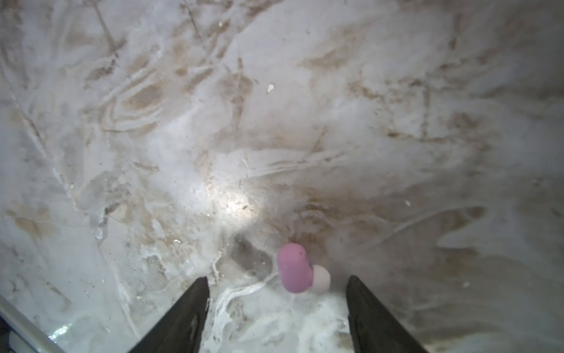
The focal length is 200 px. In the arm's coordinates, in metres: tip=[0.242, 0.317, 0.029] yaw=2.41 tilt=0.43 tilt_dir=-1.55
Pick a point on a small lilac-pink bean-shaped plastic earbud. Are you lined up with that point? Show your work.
Small lilac-pink bean-shaped plastic earbud: pixel (292, 251)
Going straight down, the gripper lands at: (279, 279)
Gap right in the image ≈ 0.006 m
Gap up in the image ≈ 0.015 m
Image right, in the arm's axes = (cos(yaw), sin(yaw)) = (cos(2.41), sin(2.41)) = (-0.744, 0.668)
Image up, in the arm's axes = (-sin(yaw), cos(yaw)) = (-0.668, -0.744)
Move = gap right · image right + gap up · image up = 0.006 · (-0.744, 0.668) + 0.015 · (-0.668, -0.744) = (-0.014, -0.007) m
Goal = tip + move = (0.242, 0.317) + (-0.014, -0.007) = (0.228, 0.310) m
Length of the move = √((-0.014)² + (-0.007)²) = 0.016 m
Lined up (within 0.02 m)? 0.016 < 0.02, so yes
